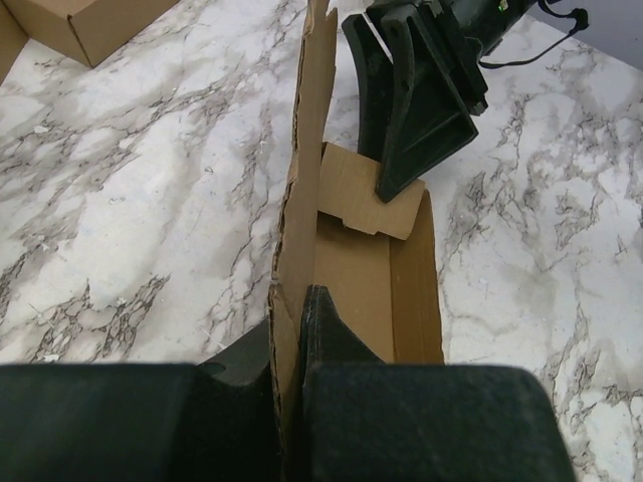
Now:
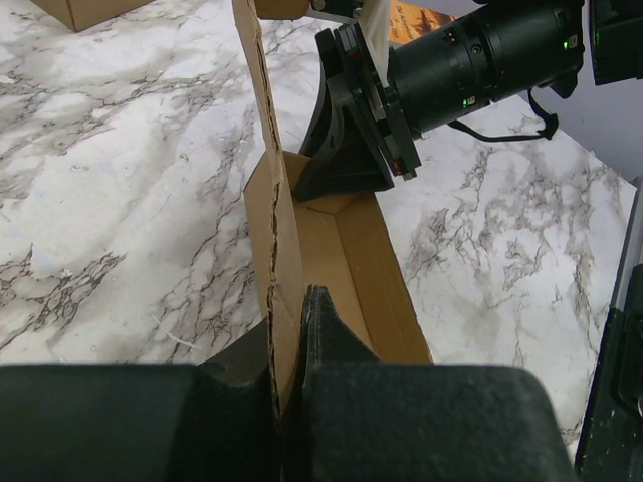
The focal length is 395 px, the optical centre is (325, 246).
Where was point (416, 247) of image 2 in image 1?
[454, 219]
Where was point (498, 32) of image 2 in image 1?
moved
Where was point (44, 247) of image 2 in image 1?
[99, 280]
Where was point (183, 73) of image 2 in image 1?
[195, 86]
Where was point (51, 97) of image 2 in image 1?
[81, 137]
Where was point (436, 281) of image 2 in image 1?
[480, 252]
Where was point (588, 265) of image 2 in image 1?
out of view
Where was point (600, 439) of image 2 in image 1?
out of view
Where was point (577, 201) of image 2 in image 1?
[636, 135]
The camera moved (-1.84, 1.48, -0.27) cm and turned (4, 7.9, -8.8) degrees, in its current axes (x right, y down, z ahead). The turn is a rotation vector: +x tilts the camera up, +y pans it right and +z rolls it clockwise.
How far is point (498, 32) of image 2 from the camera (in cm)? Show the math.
In image 1: it moved, so can't triangulate
Depth by eye ≈ 21.9 cm
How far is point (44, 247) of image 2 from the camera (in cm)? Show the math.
In image 1: (99, 280)
Lens distortion: small
Corrected for the turn = (99, 280) rotated by (-4, -7.9, 8.8) degrees = (13, 269)
Shift in x = 13 - 44 = -31 px
Pixels from centre = 13 - 325 = -312 px
Depth = (focal length * move right - pixels from centre * move ahead) / shift = (395 * (-1.84) - (-312) * (-0.27)) / (-31) = (-726.8 - 84.24) / (-31) = -811.04 / (-31) = 26.2 cm
